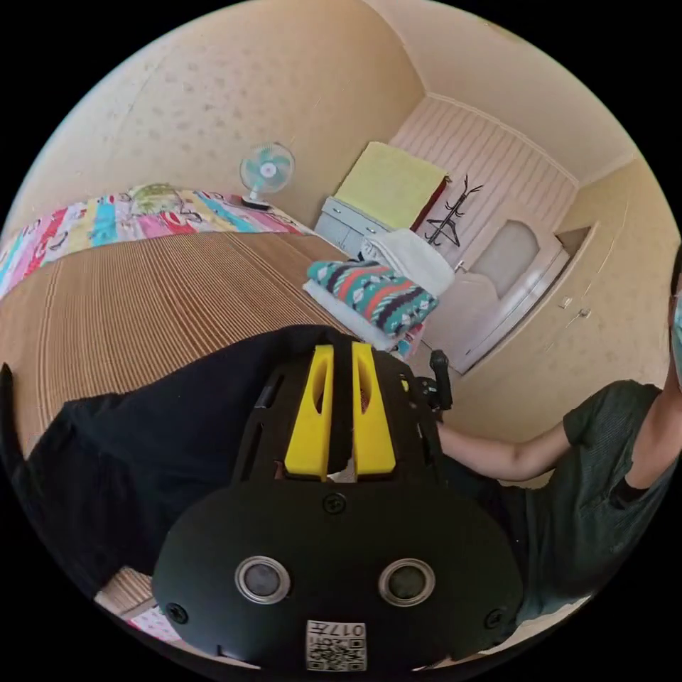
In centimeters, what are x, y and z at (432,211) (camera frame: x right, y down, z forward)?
(112.1, -173.1, 204.6)

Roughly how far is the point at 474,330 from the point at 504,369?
1.369m

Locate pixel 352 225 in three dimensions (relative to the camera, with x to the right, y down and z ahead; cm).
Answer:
(9.6, -142.8, 208.5)

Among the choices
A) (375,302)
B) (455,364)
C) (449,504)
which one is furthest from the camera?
(455,364)

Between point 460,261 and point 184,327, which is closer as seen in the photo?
point 184,327

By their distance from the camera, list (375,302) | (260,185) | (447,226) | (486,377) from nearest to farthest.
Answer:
1. (375,302)
2. (260,185)
3. (486,377)
4. (447,226)

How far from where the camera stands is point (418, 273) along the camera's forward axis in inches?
31.22

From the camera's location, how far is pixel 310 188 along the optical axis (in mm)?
1799

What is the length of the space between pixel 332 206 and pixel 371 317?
84.73 inches

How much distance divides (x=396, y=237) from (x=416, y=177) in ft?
5.837

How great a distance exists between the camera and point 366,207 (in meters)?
2.054

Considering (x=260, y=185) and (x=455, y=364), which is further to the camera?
(x=455, y=364)

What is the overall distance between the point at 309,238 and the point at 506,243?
8.297 feet

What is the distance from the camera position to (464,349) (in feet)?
8.741

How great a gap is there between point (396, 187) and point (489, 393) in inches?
92.82

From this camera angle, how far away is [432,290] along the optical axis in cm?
78.3

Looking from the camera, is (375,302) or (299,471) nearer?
(299,471)

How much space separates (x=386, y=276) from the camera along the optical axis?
0.728 meters

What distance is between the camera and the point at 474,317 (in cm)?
242.4

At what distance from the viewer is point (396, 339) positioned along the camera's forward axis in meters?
0.711

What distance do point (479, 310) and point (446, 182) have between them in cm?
175.1

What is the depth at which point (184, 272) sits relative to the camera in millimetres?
479

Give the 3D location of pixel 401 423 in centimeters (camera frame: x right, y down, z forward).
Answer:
(2.3, 3.0, 7.5)
